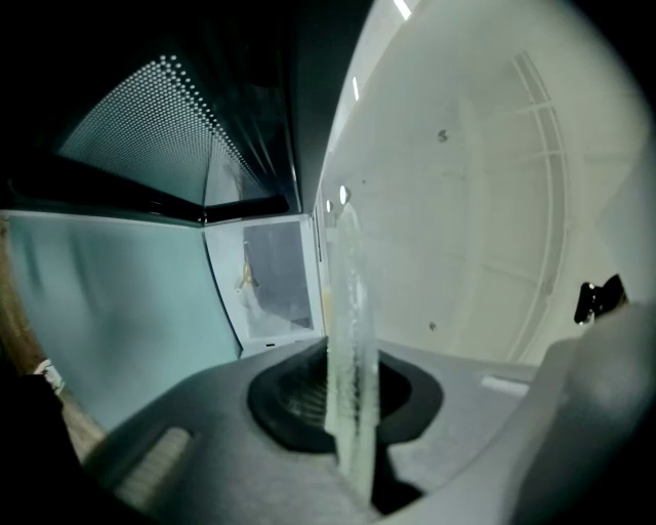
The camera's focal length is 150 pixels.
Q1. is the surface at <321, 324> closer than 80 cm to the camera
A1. Yes.

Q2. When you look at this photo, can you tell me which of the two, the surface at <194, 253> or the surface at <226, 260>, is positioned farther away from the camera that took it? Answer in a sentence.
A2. The surface at <226, 260> is the more distant one.

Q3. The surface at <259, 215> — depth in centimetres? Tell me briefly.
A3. Looks like 26.6 cm.

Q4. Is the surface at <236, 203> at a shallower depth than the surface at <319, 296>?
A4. Yes.

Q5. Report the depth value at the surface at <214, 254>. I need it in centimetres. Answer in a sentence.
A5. I'd say 31.7 cm.

